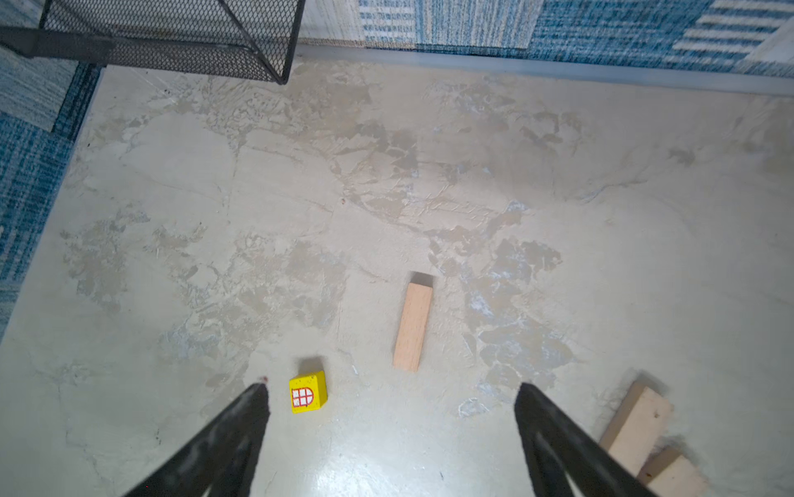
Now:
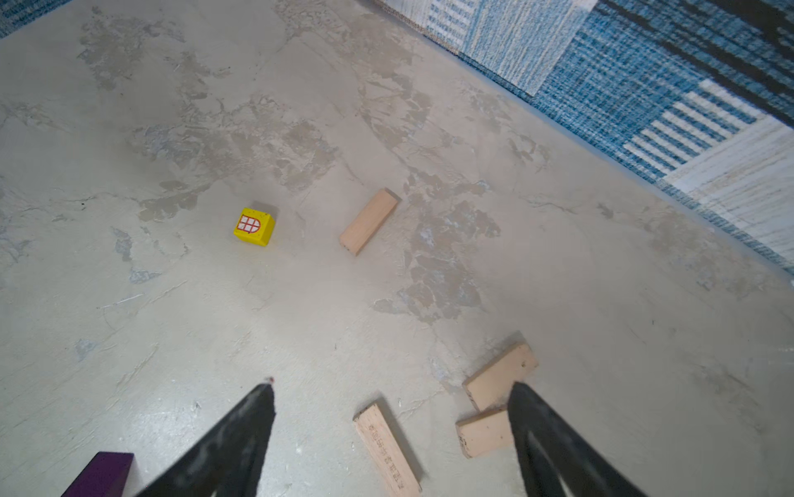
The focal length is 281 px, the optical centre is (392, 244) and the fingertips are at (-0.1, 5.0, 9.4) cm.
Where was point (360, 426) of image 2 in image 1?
out of view
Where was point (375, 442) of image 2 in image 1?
out of view
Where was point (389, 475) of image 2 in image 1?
out of view
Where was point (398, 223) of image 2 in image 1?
[442, 306]
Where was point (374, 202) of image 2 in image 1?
[409, 302]
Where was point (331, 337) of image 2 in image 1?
[433, 466]
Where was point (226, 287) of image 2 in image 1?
[313, 460]
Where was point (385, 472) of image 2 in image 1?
out of view
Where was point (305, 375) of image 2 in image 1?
out of view
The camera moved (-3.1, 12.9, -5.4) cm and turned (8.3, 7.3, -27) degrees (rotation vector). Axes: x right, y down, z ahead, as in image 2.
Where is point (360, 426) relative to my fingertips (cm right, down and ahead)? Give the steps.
In image 1: out of view, so can't triangulate
Estimated depth: about 24.6 cm
Right of the camera: about -2.8 cm
Down from the camera: about 14.9 cm
From the fingertips = (right, down, depth) - fingertips = (-2.8, 14.9, 24.6) - (-0.1, 5.0, 9.4) = (-2.7, 9.9, 15.2) cm
Between the fingers? no
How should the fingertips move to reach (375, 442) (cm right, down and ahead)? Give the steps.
In image 1: out of view, so can't triangulate
Estimated depth: about 24.4 cm
Right of the camera: about -1.5 cm
Down from the camera: about 16.1 cm
From the fingertips = (right, down, depth) - fingertips = (-1.5, 16.1, 24.4) - (-0.1, 5.0, 9.4) = (-1.4, 11.1, 15.0) cm
Between the fingers? no
